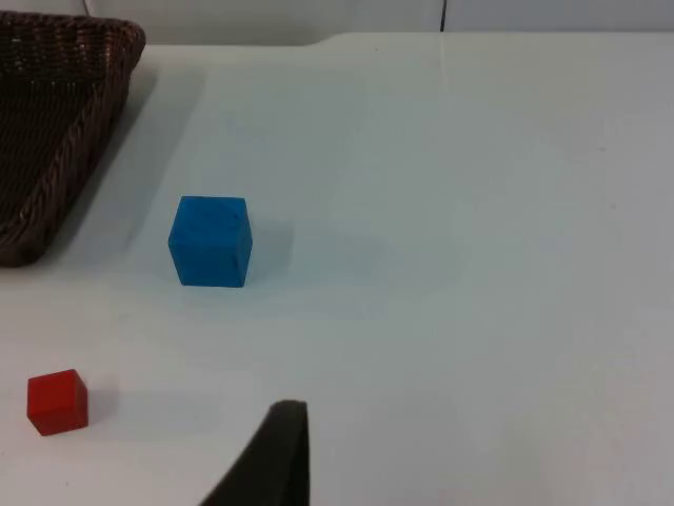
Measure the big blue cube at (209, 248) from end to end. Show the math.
Actual size ≈ 6.8 cm
Edge pixels: (208, 285), (211, 197)
Size in the image = √((211 − 208)² + (285 − 197)²) = 88 px
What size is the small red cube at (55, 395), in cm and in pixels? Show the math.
Actual size ≈ 3.9 cm
Edge pixels: (51, 373), (63, 432)
Size in the image = √((63 − 51)² + (432 − 373)²) = 60 px
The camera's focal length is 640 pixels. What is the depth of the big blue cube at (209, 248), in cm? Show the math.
Depth = focal length × actual size / size in the image = 640 × 6.8 / 88 = 49.5 cm
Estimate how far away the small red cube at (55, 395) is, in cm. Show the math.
Depth = focal length × actual size / size in the image = 640 × 3.9 / 60 = 41.6 cm
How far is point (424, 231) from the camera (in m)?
0.536
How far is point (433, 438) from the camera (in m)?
0.416
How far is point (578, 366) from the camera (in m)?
0.450
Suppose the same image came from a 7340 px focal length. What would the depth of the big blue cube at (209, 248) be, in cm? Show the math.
Depth = focal length × actual size / size in the image = 7340 × 6.8 / 88 = 567.2 cm
